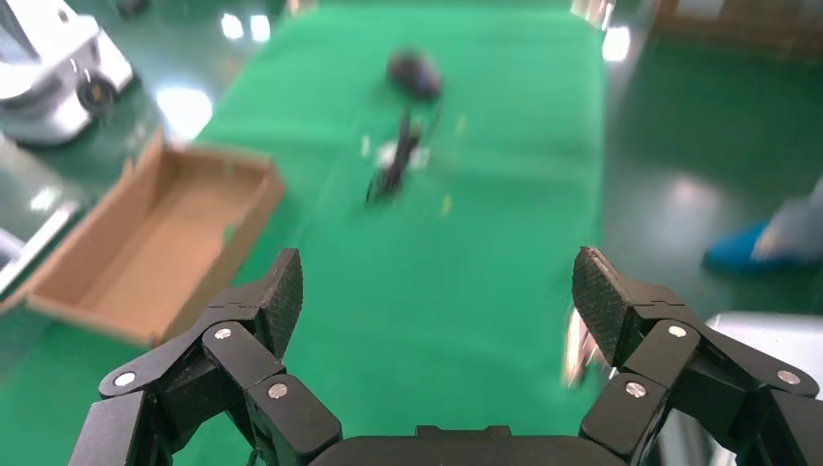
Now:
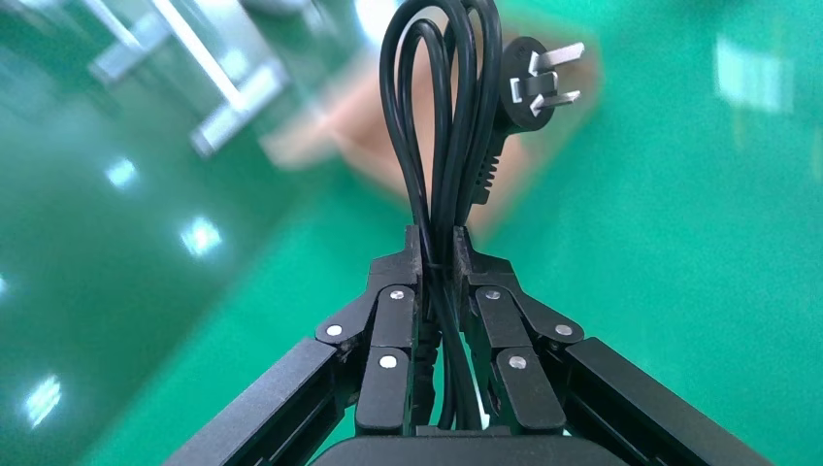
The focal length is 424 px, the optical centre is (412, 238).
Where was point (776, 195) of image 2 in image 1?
[416, 212]
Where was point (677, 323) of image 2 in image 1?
[352, 345]
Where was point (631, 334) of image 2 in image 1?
[315, 368]
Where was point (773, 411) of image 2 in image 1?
[427, 393]
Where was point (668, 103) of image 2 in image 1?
[334, 155]
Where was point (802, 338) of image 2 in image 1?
[441, 324]
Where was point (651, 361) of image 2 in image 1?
[333, 387]
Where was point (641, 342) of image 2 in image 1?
[324, 372]
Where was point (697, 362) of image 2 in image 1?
[369, 374]
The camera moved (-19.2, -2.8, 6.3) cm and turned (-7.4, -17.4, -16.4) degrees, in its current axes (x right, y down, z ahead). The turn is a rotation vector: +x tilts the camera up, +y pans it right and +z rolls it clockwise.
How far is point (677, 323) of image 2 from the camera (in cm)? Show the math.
Match in image 1: (352, 345)
Lens distortion: small
With the camera's turn undone = (352, 345) rotated by (7.4, 17.4, 16.4) degrees = (461, 286)
Shift in x = 461 - 677 = -216 px
Pixels from centre = 461 - 412 = 49 px
Depth = (focal length · move right - pixels from centre · move ahead) / shift = (424 · (-19.2) - 49 · 6.3) / (-216) = (-8140.8 - 308.7) / (-216) = -8449.5 / (-216) = 39.1 cm
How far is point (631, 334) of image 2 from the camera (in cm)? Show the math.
Match in image 1: (315, 368)
Lens distortion: small
With the camera's turn undone = (315, 368) rotated by (7.4, 17.4, 16.4) degrees = (422, 295)
Shift in x = 422 - 631 = -209 px
Pixels from centre = 422 - 412 = 10 px
Depth = (focal length · move right - pixels from centre · move ahead) / shift = (424 · (-19.2) - 10 · 6.3) / (-209) = (-8140.8 - 63) / (-209) = -8203.8 / (-209) = 39.3 cm
